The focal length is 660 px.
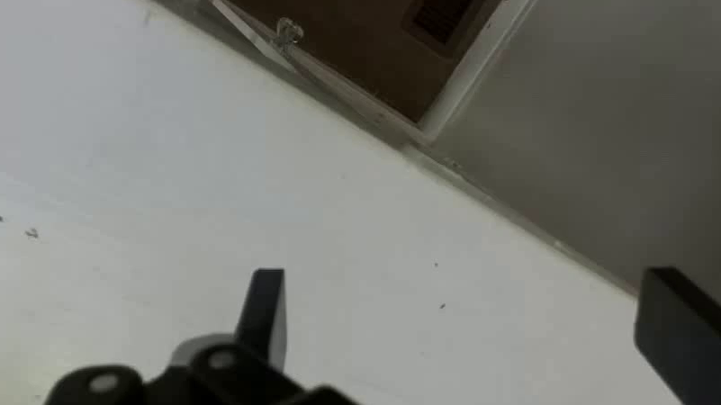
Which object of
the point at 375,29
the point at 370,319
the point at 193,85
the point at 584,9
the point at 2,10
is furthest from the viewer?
the point at 375,29

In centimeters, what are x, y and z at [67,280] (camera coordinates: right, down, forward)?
(-8.6, 2.3, 19.1)

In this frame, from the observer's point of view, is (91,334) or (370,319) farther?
(370,319)

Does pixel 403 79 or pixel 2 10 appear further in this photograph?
pixel 403 79

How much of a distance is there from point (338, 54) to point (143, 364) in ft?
3.80

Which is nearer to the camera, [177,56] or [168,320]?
[177,56]

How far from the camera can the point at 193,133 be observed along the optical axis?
7.31 inches

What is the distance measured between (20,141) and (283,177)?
7.3 centimetres

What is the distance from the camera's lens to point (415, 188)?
215 mm

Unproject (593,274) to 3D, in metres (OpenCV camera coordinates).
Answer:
(0.088, 0.027, 0.252)

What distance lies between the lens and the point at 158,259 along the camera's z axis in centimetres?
19.7

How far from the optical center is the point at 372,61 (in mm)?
1341

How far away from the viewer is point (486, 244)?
23.2 cm

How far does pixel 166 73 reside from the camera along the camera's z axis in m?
0.18

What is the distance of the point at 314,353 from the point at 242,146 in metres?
0.08

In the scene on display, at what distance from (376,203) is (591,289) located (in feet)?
0.32

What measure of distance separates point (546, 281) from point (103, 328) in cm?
15.5

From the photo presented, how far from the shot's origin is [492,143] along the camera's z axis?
1225 mm

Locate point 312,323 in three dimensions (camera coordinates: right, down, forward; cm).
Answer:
(-1.6, 4.1, 22.3)

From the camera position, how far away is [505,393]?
262mm

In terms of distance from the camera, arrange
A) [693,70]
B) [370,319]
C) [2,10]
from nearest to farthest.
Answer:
[2,10] → [370,319] → [693,70]

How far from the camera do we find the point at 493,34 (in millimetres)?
1342

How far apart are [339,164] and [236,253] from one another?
0.04 meters
